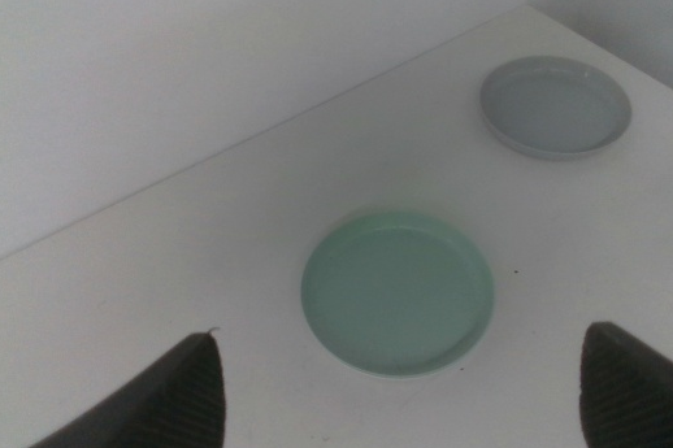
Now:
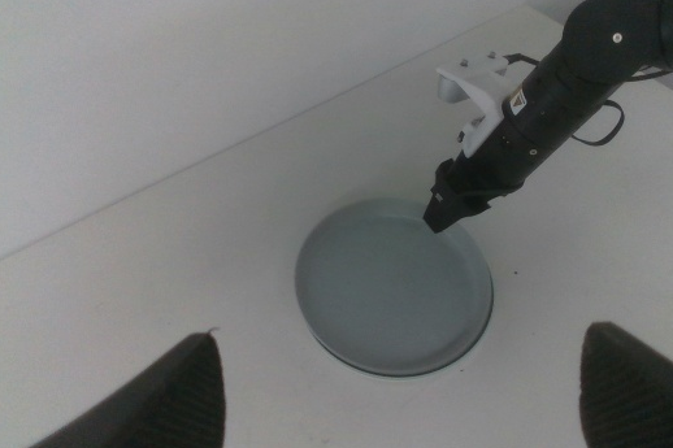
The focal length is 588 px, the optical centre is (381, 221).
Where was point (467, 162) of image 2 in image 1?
moved
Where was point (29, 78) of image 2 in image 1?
[31, 79]
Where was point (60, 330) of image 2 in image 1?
[62, 330]
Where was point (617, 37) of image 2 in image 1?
moved
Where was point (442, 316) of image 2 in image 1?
[443, 315]
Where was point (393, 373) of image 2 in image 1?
[393, 372]
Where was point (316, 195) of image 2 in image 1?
[317, 195]
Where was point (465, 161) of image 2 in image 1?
moved
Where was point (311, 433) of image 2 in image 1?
[312, 432]
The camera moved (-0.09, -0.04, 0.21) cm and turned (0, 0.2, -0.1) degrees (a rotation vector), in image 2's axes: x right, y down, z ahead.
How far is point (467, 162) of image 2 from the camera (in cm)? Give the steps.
Same point in image 1: it moved, so can't triangulate
Estimated depth ≈ 50.0 cm
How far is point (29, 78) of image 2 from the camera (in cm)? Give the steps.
Same point in image 1: (31, 79)
Lens distortion: small
Corrected for the turn = (31, 79) rotated by (0, -0.2, 0.1) degrees = (28, 78)
Disparity in x = 28 − 29 = -1 px, too small to triangulate
Estimated depth ≈ 51.9 cm
